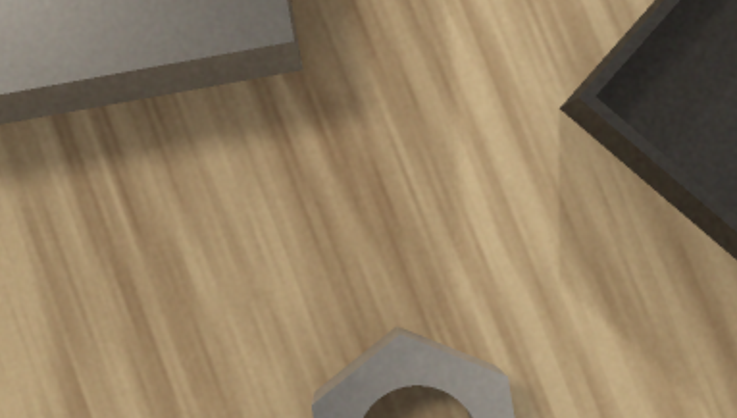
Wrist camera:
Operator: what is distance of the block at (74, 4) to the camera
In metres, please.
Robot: about 0.218 m
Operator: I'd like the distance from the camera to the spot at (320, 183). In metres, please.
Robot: about 0.258 m
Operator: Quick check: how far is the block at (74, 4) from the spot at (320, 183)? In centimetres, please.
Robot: about 6.8 cm
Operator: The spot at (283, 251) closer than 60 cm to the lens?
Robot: yes
